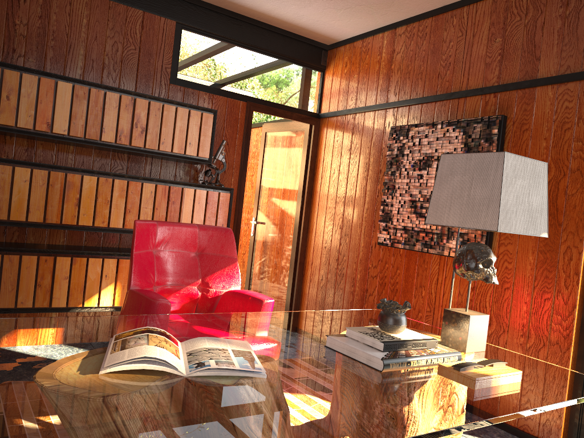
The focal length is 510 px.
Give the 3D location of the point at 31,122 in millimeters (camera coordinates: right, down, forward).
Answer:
(-1524, -561, 2954)

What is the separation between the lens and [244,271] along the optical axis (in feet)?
17.7

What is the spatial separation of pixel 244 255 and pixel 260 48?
2215mm

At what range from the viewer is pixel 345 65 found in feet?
14.0

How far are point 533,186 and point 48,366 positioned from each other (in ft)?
5.41

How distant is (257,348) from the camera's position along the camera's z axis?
1.62m

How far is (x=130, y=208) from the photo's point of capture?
332 centimetres

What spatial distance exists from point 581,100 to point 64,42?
3.12 metres

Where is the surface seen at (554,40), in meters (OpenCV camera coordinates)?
(1.44, -0.98, 2.78)

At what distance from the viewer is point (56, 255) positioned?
311cm

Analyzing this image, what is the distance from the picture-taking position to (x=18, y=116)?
292 cm

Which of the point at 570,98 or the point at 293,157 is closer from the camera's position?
the point at 570,98

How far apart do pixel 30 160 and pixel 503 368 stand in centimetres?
300

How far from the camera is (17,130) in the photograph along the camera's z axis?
2.94 metres

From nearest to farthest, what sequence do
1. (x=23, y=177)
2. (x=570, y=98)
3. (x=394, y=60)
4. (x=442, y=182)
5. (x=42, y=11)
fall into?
(x=442, y=182) → (x=570, y=98) → (x=23, y=177) → (x=42, y=11) → (x=394, y=60)

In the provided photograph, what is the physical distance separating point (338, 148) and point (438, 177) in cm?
237

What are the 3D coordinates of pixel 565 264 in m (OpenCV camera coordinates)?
(1.42, 0.24, 2.63)

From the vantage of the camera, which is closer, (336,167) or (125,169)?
(125,169)

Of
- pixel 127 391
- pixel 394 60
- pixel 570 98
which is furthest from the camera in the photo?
pixel 394 60

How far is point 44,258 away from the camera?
3048 millimetres

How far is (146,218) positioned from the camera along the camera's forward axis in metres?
3.38

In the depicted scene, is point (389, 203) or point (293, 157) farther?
point (293, 157)

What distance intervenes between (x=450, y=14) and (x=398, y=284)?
187cm
